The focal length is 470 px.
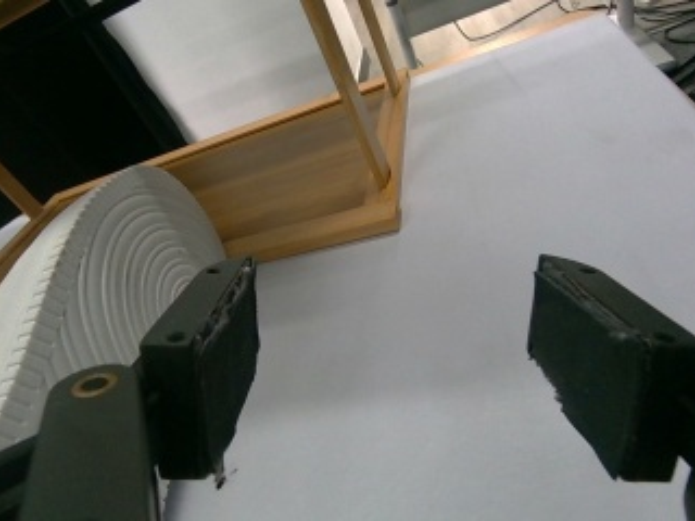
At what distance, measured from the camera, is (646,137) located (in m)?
0.25

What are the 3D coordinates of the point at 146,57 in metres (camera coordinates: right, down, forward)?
(-0.758, -0.768, 1.783)

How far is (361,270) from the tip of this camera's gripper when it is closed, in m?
0.15

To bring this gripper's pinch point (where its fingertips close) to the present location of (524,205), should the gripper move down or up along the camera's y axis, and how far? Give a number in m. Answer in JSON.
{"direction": "up", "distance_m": 0.036}

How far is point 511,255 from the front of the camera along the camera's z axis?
230mm

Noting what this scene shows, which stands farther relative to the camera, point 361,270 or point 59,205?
point 59,205

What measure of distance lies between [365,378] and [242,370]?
0.426ft

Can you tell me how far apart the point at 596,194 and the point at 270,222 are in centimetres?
20.6

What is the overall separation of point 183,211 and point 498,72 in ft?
0.88

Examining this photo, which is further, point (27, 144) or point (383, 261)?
point (27, 144)

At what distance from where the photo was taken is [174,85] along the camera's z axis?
72.99 inches

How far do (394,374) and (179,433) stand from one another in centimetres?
14.5

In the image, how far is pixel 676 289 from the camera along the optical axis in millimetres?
183

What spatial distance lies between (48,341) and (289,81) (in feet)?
6.00

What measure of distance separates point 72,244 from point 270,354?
108 mm

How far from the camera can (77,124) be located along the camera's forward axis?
1511 mm

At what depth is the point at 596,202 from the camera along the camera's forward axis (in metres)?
0.23

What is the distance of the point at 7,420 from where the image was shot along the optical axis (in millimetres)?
138

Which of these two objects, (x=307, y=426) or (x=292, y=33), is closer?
(x=307, y=426)

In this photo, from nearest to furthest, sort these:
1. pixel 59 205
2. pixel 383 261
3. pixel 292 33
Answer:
pixel 383 261 → pixel 59 205 → pixel 292 33

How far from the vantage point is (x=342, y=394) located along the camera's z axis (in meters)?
0.21

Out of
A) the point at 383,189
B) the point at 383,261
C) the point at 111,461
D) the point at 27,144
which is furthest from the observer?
the point at 27,144

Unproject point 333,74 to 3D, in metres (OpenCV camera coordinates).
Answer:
(-0.008, -0.102, 0.258)

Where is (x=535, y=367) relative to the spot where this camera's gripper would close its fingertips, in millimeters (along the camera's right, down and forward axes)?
(63, 36, 71)

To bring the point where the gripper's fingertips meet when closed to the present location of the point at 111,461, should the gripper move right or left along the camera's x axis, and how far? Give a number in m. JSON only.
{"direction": "left", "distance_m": 0.037}

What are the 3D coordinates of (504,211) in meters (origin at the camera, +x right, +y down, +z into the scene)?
(0.085, -0.026, 0.254)

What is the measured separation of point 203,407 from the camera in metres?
0.07
